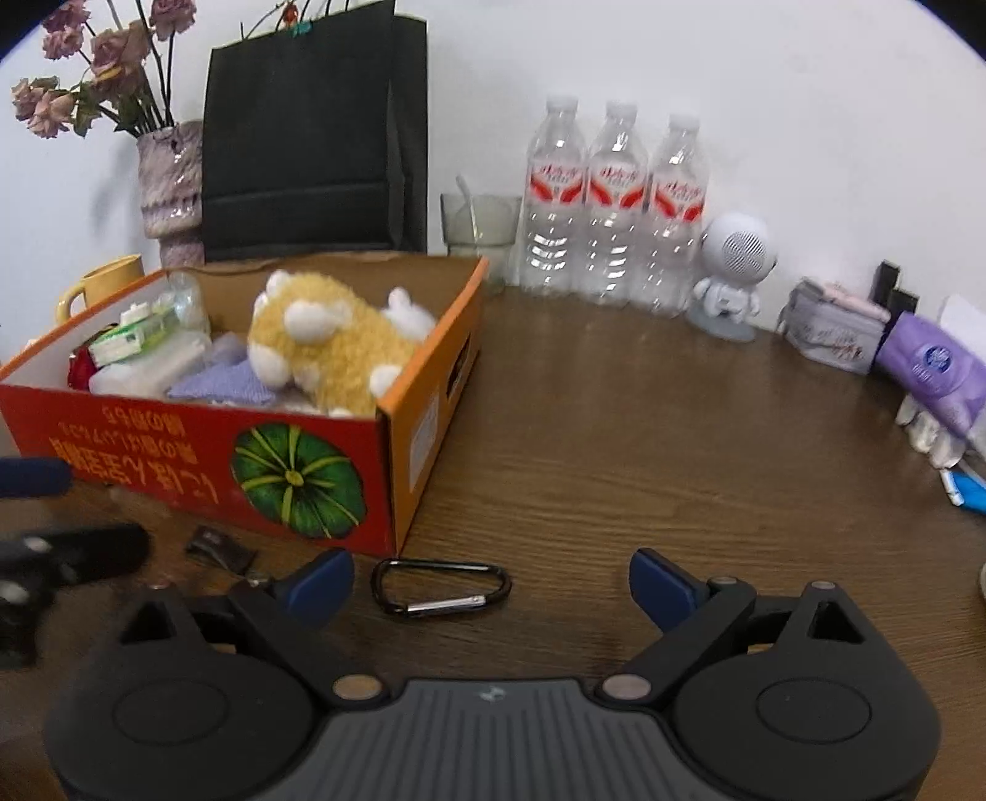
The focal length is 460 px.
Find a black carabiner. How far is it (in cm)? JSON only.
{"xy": [474, 602], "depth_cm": 16.7}
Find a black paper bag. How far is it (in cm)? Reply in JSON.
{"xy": [316, 121], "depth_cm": 34.8}
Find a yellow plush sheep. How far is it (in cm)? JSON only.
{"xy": [316, 334], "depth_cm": 19.0}
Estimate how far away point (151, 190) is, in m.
0.391
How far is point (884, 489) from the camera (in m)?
0.236
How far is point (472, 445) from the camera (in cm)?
25.4
